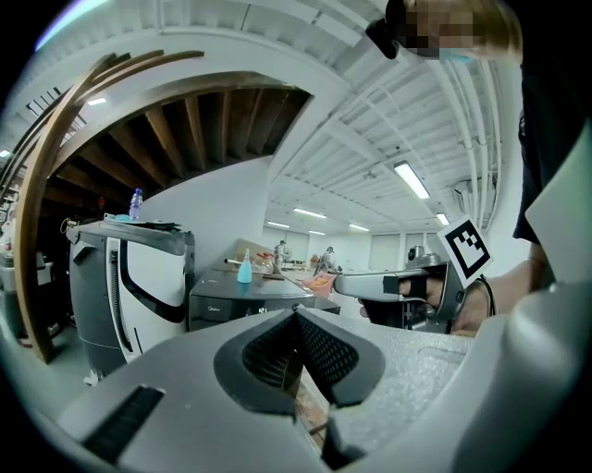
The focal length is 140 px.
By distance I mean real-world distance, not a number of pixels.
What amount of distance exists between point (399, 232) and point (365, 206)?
2.103 meters

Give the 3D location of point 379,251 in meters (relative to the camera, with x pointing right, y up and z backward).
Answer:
(3.315, -0.649, -5.009)

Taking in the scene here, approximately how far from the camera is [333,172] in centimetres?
261.5

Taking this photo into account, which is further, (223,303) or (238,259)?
(238,259)

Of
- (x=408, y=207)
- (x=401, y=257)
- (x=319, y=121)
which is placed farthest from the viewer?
(x=401, y=257)

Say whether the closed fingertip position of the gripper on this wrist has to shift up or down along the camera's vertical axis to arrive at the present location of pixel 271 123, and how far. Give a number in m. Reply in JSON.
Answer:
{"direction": "up", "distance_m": 1.332}

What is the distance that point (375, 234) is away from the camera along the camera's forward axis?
5385mm

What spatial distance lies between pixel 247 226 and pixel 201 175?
1032 millimetres

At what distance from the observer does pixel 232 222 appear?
1948 mm

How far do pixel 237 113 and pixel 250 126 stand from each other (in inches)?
8.97

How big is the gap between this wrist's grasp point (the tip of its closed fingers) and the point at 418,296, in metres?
0.124

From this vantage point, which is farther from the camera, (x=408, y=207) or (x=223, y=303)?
(x=408, y=207)

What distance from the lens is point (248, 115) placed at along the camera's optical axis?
42.69 inches

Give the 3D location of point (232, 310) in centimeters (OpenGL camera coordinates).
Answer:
(-26.8, -32.1, -51.8)

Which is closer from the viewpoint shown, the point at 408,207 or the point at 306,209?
the point at 408,207

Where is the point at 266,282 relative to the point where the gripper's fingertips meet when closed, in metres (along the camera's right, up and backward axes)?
(-0.203, -0.261, -0.783)

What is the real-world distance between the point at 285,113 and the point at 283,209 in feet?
11.996

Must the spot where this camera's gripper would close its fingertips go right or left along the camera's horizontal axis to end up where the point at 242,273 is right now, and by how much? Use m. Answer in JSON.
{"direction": "left", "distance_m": 0.326}

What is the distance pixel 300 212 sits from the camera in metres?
4.817

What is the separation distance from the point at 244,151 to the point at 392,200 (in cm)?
358.8

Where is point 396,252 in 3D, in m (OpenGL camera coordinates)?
(3.755, -0.648, -4.532)

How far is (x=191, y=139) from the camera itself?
3.266 feet

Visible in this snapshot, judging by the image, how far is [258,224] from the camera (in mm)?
2190

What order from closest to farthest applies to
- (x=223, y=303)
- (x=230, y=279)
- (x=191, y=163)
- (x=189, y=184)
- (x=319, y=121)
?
(x=223, y=303)
(x=230, y=279)
(x=319, y=121)
(x=191, y=163)
(x=189, y=184)

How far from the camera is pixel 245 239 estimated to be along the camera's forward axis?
2065mm

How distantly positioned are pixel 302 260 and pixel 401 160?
4347 mm

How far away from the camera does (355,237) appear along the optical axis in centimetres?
525.5
